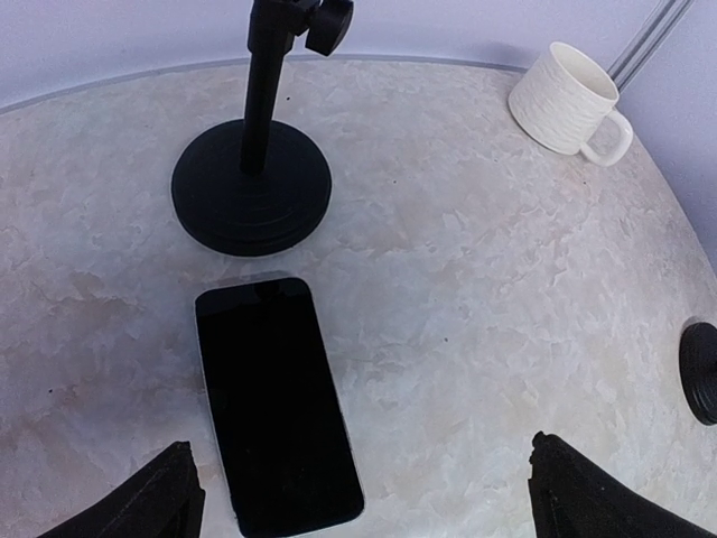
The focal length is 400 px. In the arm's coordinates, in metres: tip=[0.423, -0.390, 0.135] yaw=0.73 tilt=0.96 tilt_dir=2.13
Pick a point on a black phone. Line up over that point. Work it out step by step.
Black phone: pixel (285, 448)
Where the gripper would land: (312, 463)
Gap right in the image: about -0.015 m
Gap up in the image: about 0.008 m
Image right, in the arm's axes = (cos(yaw), sin(yaw)) = (cos(0.73), sin(0.73)) = (0.745, 0.667)
Image up, in the arm's axes = (-sin(yaw), cos(yaw)) = (-0.667, 0.745)
Move = gap right * image right + gap up * image up = -0.015 * (0.745, 0.667) + 0.008 * (-0.667, 0.745) = (-0.017, -0.004) m
Goal = tip + move = (0.423, -0.390) + (-0.017, -0.004) = (0.406, -0.394) m
Length of the move = sqrt((-0.017)^2 + (-0.004)^2) = 0.017 m
Lined up before the move (within 0.02 m)? 0.017 < 0.02, so yes
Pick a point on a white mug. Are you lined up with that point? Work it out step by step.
White mug: pixel (564, 98)
Where the gripper would land: (312, 463)
Gap right in the image: about 0.216 m
Gap up in the image: about 0.291 m
Image right, in the arm's axes = (cos(yaw), sin(yaw)) = (cos(0.73), sin(0.73)) = (0.745, 0.667)
Image up, in the arm's axes = (-sin(yaw), cos(yaw)) = (-0.667, 0.745)
Move = gap right * image right + gap up * image up = 0.216 * (0.745, 0.667) + 0.291 * (-0.667, 0.745) = (-0.033, 0.361) m
Goal = tip + move = (0.423, -0.390) + (-0.033, 0.361) = (0.390, -0.029) m
Length of the move = sqrt((-0.033)^2 + 0.361^2) = 0.363 m
Lined up (within 0.02 m)? 0.363 >= 0.02, so no
